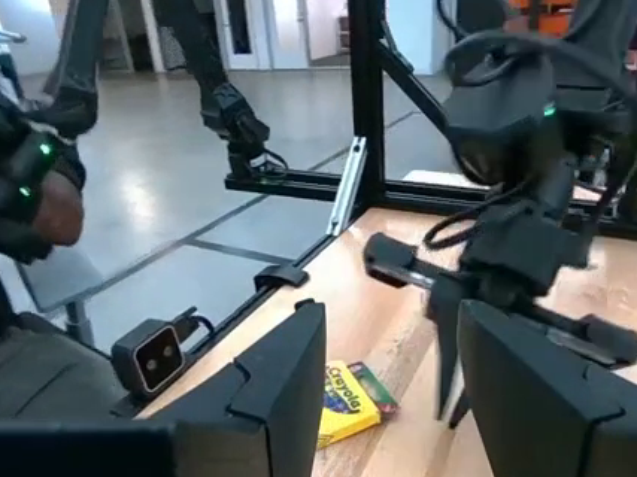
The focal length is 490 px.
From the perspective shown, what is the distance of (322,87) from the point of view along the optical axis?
17.114ft

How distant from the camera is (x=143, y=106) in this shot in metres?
5.31

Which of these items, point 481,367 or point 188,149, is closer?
point 481,367

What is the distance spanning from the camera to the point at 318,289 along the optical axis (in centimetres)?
53.0

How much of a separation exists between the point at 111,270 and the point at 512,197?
7.872ft

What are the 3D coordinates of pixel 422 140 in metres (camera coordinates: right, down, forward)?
(0.809, -0.753, 3.676)

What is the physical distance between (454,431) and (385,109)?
47.2 centimetres

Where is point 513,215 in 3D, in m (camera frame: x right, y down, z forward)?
(0.119, -0.014, 0.287)

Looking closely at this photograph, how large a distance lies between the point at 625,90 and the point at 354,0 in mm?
398

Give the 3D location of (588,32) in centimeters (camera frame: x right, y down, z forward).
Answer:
(19.7, -15.1, 33.8)

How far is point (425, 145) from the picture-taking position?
3.59 m

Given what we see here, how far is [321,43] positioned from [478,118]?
565.5 cm

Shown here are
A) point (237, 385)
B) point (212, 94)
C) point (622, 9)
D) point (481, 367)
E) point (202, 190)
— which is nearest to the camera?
point (237, 385)

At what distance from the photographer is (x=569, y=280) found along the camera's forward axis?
19.76 inches

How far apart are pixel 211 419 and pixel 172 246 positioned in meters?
2.64

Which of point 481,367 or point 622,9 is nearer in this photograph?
point 481,367

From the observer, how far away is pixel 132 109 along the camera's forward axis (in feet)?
17.32

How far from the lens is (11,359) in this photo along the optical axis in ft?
1.87

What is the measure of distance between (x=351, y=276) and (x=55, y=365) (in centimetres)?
34.8

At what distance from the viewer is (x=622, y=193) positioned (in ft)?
1.91

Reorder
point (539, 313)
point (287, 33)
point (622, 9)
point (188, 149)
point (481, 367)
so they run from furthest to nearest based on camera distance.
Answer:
point (287, 33), point (188, 149), point (622, 9), point (539, 313), point (481, 367)

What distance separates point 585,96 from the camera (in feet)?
1.04
